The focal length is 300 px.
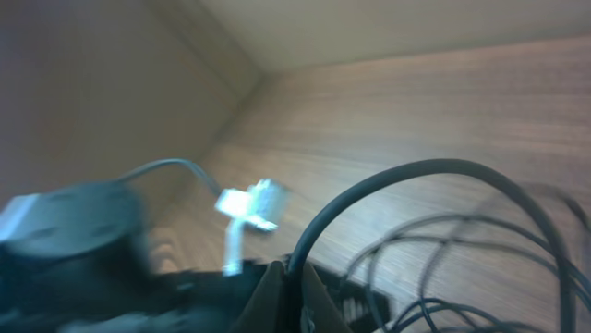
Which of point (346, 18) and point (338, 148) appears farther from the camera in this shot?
point (346, 18)

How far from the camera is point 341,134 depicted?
0.56 metres

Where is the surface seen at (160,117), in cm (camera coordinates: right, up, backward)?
(-37.2, 13.5, -83.9)

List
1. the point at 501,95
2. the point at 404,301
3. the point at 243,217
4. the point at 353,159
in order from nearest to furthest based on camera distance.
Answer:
the point at 243,217
the point at 404,301
the point at 501,95
the point at 353,159

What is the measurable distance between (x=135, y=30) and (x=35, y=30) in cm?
20.5

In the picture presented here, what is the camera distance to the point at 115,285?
15.6cm

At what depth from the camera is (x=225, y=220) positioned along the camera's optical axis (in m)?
0.65

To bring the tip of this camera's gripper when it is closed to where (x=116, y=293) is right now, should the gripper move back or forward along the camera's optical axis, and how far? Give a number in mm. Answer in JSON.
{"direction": "forward", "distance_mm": 64}

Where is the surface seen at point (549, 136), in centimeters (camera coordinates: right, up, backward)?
(28.7, 3.3, -33.0)

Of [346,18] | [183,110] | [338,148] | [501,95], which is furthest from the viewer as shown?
[183,110]

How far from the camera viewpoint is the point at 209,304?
0.19 m

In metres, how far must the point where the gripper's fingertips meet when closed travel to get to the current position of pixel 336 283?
0.10

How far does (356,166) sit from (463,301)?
0.24m

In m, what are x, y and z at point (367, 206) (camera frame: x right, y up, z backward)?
(0.108, -0.059, -0.433)

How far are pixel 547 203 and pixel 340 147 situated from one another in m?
0.31

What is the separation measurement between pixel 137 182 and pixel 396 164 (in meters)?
0.70

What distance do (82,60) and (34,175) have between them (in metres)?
0.30

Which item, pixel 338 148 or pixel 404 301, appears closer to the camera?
pixel 404 301

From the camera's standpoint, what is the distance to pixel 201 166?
88.6 centimetres

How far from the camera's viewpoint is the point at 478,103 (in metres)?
0.41

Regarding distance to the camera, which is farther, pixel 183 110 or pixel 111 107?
pixel 183 110

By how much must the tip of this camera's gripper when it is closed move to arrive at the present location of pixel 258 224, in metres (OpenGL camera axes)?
(-0.026, -0.009, -0.132)

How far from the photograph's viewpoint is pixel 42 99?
2.290ft

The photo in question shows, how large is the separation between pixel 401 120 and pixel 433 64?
12.3 centimetres

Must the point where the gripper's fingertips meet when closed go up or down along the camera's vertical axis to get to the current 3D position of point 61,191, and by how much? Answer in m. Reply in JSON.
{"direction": "up", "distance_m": 0.020}

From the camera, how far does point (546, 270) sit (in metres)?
0.27

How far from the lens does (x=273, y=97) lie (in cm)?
83.9
